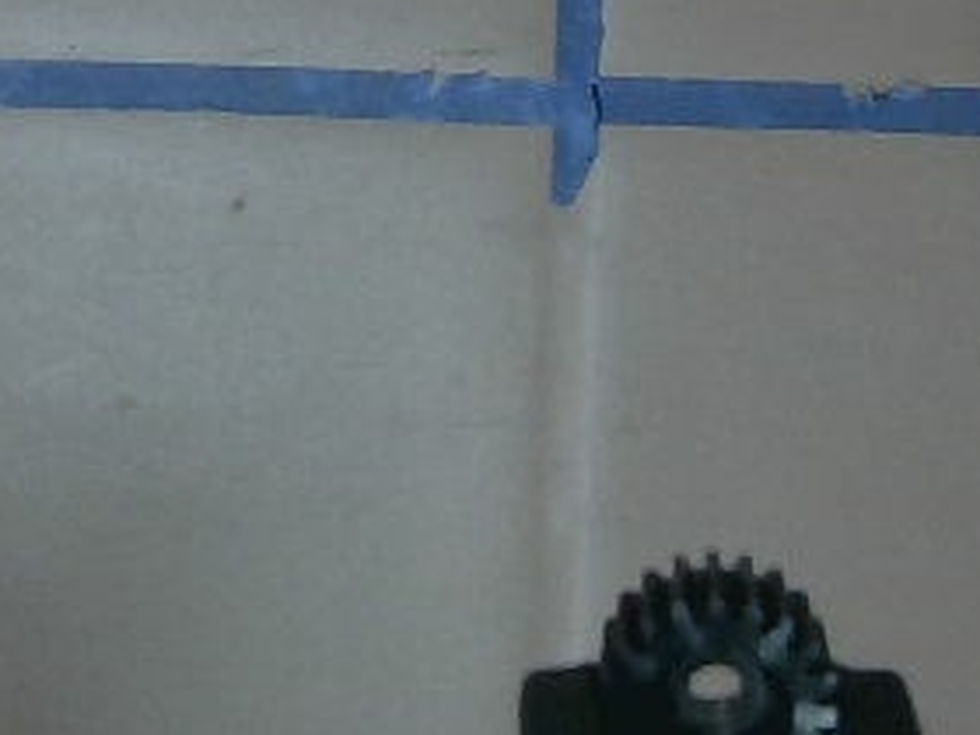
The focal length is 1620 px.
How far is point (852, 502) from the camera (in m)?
0.353
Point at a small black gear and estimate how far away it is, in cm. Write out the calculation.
Position in the image: (719, 673)
Edge pixels: (603, 686), (834, 686)
Span in pixels = 834 − 603 = 231 px
Physical span ≈ 2.0 cm
Distance from the camera = focal length × physical span ÷ span in pixels = 1620 × 2.0 ÷ 231 = 14.0 cm
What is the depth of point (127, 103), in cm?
33.4
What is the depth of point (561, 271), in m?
0.342
